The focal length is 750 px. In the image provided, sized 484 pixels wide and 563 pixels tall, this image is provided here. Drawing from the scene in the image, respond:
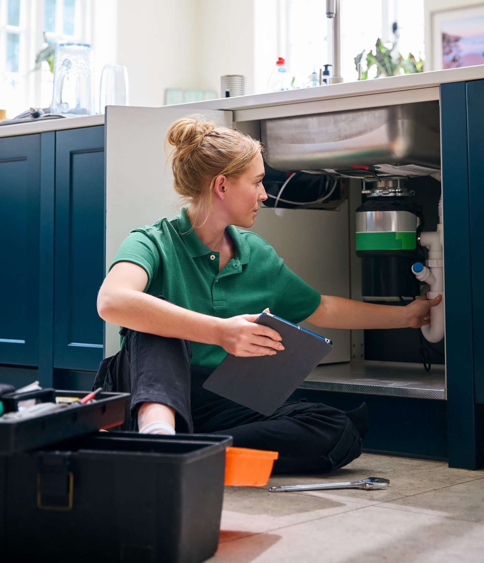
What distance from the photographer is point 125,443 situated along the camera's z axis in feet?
3.39

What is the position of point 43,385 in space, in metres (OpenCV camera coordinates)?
(-0.59, 0.31, 2.24)

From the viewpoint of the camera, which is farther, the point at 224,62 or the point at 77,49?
the point at 224,62

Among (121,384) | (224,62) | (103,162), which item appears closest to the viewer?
(121,384)

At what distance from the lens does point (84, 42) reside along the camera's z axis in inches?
239

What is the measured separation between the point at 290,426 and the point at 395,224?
668 millimetres

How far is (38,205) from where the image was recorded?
230 cm

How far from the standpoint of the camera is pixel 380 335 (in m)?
2.39

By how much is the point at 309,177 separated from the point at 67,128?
73 cm

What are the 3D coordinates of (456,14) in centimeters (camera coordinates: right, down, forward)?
(147, -184, 515)

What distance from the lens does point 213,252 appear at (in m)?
1.63

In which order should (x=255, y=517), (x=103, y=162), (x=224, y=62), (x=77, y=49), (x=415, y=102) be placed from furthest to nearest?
(x=224, y=62) → (x=77, y=49) → (x=103, y=162) → (x=415, y=102) → (x=255, y=517)

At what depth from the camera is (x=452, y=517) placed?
1.24 m

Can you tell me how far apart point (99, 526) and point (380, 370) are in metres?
1.31

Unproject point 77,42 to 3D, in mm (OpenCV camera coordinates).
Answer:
(-1265, -1847, 5781)

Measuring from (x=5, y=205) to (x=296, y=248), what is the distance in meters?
0.94

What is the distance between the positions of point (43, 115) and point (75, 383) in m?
0.85

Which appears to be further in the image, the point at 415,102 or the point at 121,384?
the point at 415,102

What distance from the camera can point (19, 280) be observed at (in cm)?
235

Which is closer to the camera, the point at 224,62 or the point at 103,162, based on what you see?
the point at 103,162

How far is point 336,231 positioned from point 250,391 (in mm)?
975

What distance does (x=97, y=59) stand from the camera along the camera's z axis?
595cm

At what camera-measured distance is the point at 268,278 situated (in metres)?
1.70
